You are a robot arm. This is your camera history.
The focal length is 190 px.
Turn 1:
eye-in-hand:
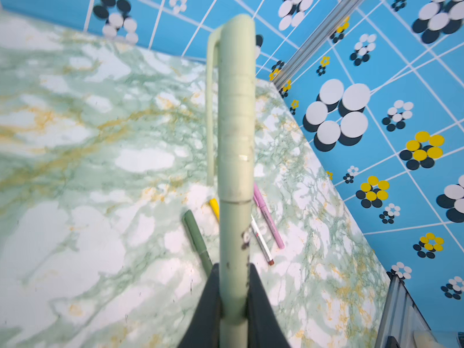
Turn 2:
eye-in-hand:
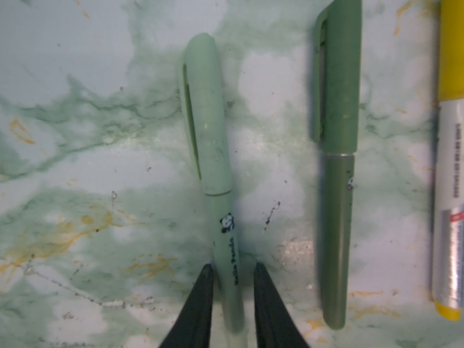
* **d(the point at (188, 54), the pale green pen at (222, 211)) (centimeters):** 5.9
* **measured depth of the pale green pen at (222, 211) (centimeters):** 8.2
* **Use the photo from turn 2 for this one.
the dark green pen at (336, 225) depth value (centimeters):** 8.8
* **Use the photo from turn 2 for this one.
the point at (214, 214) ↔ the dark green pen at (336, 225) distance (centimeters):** 5.5
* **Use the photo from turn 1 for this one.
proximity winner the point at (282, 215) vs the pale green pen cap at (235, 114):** pale green pen cap at (235, 114)
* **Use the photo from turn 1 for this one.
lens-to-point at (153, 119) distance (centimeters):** 33.4
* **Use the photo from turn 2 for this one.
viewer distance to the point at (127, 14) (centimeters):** 7.7
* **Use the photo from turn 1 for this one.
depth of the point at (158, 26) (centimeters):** 40.4
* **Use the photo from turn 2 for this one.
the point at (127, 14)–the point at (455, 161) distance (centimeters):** 15.4
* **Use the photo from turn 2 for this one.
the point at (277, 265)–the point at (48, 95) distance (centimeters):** 12.8
